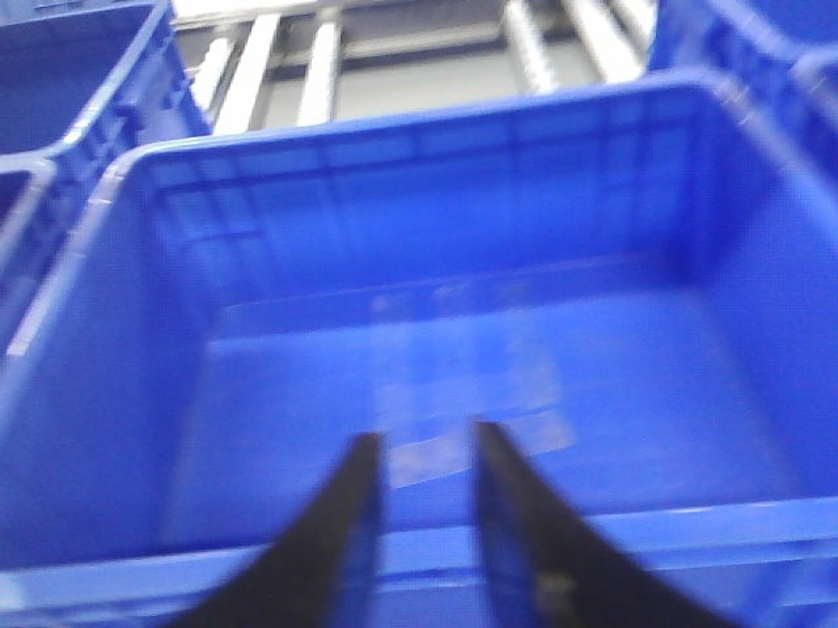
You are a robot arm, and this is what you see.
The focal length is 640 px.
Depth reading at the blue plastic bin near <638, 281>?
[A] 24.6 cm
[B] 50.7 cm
[B] 50.7 cm
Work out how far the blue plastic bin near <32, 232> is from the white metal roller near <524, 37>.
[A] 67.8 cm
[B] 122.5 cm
[A] 67.8 cm
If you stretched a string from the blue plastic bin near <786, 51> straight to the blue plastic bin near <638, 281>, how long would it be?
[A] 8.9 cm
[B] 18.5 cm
[B] 18.5 cm
